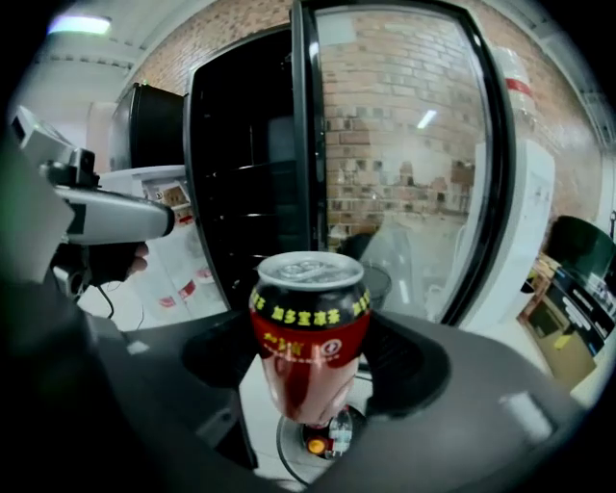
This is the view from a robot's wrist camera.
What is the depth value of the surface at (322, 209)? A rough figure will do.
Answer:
Approx. 0.24 m
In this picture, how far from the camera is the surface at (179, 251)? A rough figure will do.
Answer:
Approx. 0.54 m
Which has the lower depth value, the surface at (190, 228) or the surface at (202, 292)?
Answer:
The surface at (190, 228)
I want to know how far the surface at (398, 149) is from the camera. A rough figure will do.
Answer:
Approx. 0.51 m
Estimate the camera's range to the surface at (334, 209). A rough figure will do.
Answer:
Approx. 0.68 m
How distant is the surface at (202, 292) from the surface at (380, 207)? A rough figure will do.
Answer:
Approx. 1.01 m
